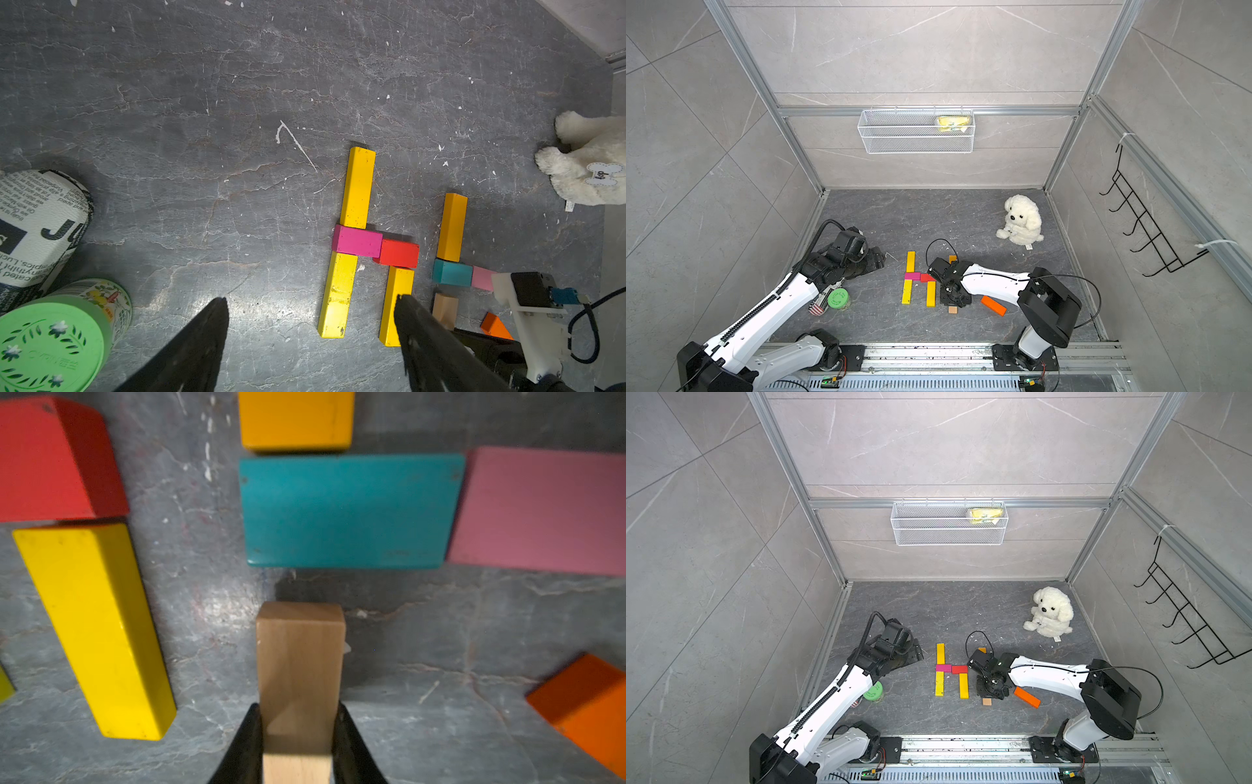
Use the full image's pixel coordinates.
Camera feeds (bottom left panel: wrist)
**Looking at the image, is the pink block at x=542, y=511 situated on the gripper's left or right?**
The pink block at x=542, y=511? right.

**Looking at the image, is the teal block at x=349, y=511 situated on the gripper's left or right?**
The teal block at x=349, y=511? right.

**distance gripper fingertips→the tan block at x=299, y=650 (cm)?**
3.7 centimeters away.

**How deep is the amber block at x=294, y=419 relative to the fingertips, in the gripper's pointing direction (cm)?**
0.6 centimeters in the pointing direction.

